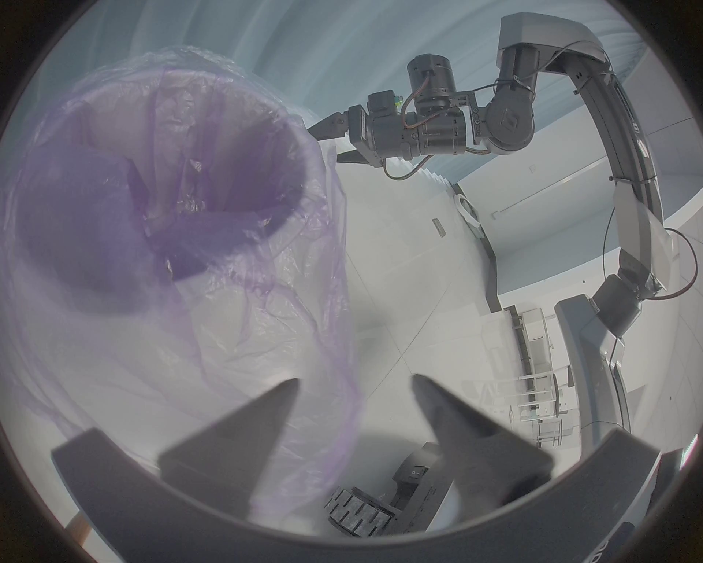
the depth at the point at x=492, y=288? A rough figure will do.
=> Approximately 1387 mm
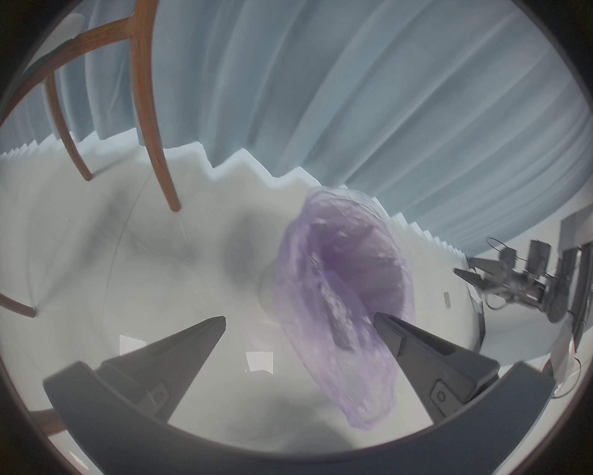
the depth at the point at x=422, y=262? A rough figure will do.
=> Approximately 772 mm
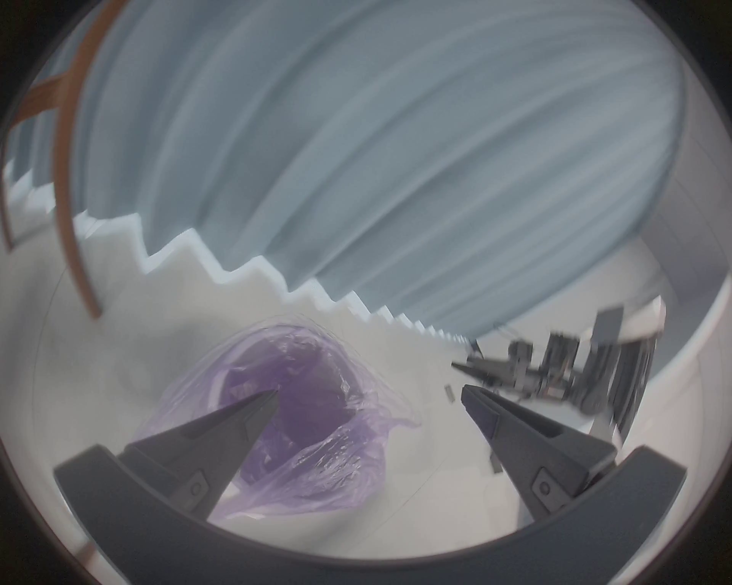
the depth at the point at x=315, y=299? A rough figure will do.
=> Approximately 663 mm
